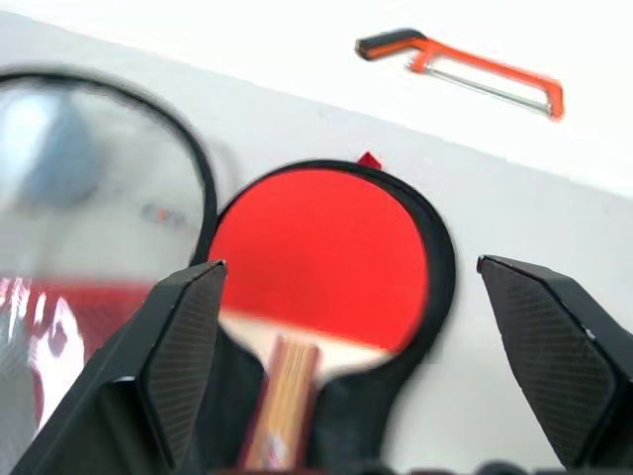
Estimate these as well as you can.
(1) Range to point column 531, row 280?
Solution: 8.2 cm
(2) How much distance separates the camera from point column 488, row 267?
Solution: 10.3 cm
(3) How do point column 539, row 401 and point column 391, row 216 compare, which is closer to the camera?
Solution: Point column 539, row 401
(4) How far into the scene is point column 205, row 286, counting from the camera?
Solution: 8.8 cm
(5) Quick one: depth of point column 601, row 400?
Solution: 6.2 cm
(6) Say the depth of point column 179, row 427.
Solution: 7.2 cm
